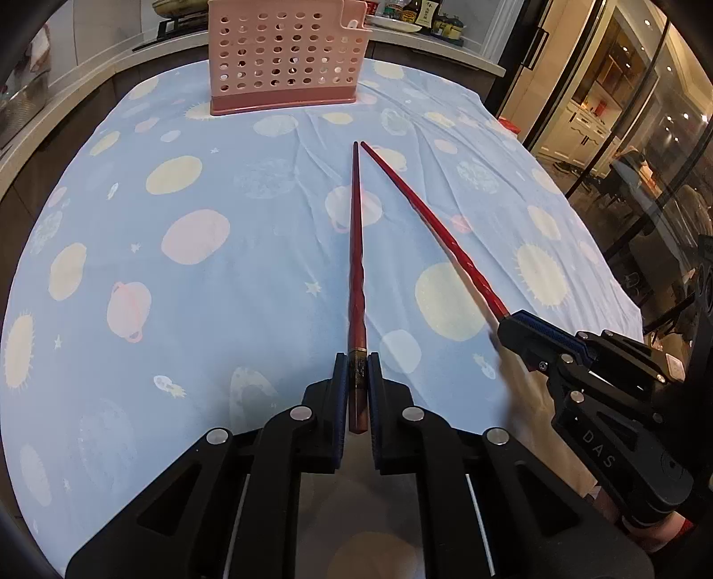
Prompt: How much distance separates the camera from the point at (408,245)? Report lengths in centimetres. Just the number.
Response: 18.1

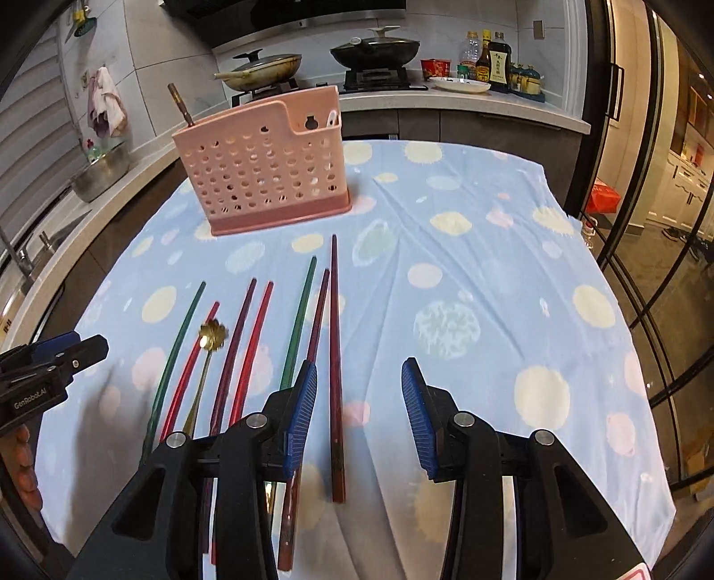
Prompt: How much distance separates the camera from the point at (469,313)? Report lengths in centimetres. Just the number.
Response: 20.3

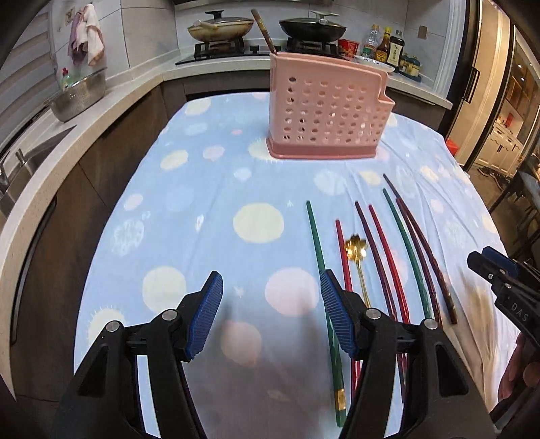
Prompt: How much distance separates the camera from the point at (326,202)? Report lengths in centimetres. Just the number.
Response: 24.2

